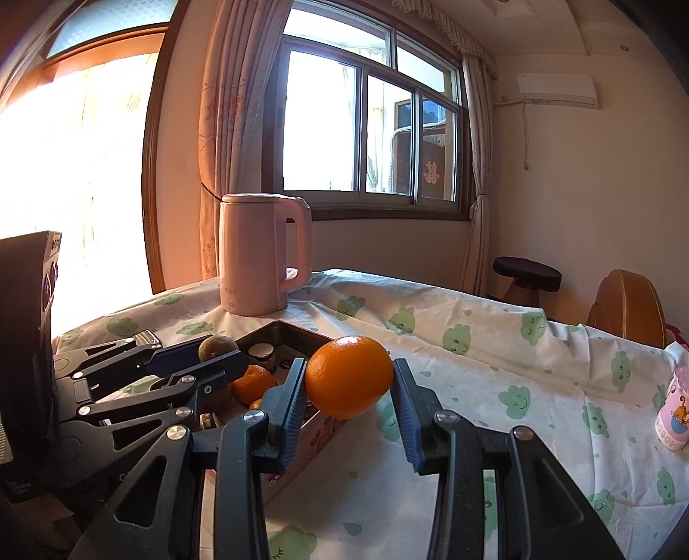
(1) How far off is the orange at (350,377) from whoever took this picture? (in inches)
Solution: Depth: 4 in.
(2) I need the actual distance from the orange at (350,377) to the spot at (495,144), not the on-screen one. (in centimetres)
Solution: It's about 276 cm.
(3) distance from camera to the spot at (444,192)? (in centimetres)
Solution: 205 cm, roughly.
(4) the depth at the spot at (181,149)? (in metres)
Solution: Maybe 0.79 m.
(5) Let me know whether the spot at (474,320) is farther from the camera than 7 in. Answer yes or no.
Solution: yes
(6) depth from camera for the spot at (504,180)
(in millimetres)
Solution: Its depth is about 1988 mm.
